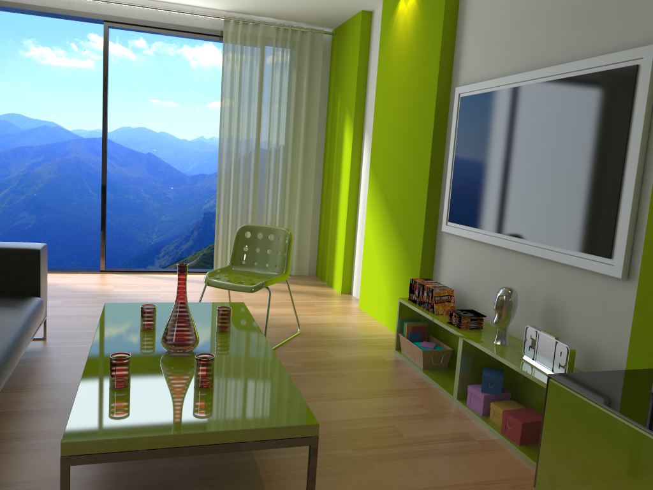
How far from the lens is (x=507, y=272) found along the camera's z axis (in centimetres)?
312

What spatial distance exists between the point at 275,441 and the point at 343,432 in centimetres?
80

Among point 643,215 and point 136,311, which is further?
point 136,311

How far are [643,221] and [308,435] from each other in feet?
5.14

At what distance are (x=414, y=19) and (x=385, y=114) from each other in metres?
0.76

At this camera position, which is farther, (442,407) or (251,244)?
(251,244)

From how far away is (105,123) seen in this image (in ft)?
18.0

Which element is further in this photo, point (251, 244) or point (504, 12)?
point (251, 244)

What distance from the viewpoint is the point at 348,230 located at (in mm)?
5412

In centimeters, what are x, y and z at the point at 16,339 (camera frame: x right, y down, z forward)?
(-144, 44, 263)

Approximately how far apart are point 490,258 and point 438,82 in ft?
4.12

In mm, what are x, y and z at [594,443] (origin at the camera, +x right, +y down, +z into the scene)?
(794, 588, 1679)

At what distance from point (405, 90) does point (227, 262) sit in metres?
2.71

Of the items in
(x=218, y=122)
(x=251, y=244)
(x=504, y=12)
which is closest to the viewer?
(x=504, y=12)

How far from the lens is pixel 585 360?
2552mm

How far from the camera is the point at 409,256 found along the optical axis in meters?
4.07

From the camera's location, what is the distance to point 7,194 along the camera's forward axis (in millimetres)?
10547

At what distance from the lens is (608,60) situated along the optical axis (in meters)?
2.42

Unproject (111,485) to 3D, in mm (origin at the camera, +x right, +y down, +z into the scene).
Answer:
(-791, 885, 2086)

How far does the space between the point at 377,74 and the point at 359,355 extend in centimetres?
239

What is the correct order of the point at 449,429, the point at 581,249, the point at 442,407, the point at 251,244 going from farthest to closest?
1. the point at 251,244
2. the point at 442,407
3. the point at 449,429
4. the point at 581,249

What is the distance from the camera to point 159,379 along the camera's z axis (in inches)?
87.3

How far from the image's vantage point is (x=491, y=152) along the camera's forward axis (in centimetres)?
324
